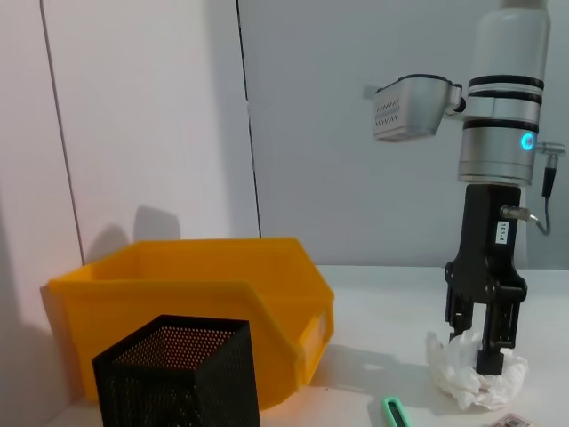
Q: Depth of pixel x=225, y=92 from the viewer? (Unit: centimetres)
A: 81.1 cm or so.
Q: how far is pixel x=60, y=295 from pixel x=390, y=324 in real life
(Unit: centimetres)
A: Close to 35.2 cm.
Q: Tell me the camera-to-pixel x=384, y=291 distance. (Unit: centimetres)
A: Pixel x=384, y=291 sits about 73.1 cm away.
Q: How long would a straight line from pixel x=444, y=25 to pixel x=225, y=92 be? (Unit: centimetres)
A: Estimated: 32.6 cm.
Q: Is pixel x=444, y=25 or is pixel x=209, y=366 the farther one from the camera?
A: Pixel x=444, y=25 is further away.
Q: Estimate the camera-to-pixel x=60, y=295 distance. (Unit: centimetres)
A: 47.1 cm, roughly.
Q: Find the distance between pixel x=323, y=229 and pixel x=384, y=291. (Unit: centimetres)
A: Roughly 18.7 cm in a straight line.
